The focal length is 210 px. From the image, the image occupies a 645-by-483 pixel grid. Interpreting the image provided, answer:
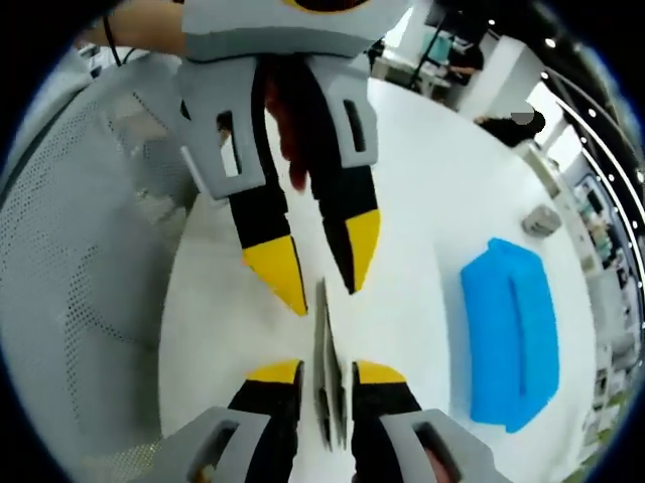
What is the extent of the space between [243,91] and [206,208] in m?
0.129

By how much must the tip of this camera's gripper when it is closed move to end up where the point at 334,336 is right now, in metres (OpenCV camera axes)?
(0.002, -0.007, 0.012)

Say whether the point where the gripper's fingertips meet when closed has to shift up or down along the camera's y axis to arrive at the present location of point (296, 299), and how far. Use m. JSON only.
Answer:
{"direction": "up", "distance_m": 0.041}

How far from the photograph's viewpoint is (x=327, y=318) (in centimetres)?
14.1

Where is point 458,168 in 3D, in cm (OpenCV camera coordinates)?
(22.2, -14.7, 28.7)

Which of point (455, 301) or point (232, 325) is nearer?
point (232, 325)

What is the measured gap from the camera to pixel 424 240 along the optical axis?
0.193m

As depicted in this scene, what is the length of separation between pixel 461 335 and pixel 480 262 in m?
0.068

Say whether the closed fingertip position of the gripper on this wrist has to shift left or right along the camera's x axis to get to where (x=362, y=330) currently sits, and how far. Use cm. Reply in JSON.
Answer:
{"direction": "right", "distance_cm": 2.2}

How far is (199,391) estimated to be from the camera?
0.100m

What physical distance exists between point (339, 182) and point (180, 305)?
130 mm

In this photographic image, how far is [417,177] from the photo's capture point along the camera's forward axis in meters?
0.240

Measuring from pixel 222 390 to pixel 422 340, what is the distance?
0.493 feet

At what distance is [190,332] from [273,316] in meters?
0.060

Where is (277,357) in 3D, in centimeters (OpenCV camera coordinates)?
(-3.1, 6.6, 12.4)

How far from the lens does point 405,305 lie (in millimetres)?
159

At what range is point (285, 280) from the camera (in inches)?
3.67

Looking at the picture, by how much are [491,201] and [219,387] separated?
0.423 meters

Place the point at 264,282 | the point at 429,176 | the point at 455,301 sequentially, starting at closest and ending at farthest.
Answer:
the point at 264,282, the point at 455,301, the point at 429,176

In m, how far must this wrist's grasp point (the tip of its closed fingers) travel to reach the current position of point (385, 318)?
0.050

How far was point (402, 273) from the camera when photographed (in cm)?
17.2

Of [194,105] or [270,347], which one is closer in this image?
[194,105]

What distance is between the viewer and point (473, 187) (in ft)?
0.894

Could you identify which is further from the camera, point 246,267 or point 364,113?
point 246,267

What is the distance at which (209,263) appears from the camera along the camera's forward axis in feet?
0.463

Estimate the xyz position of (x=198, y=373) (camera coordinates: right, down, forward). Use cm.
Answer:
(-8.3, 7.7, 10.5)

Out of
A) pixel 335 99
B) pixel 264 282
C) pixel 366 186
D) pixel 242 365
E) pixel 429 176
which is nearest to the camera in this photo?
pixel 335 99
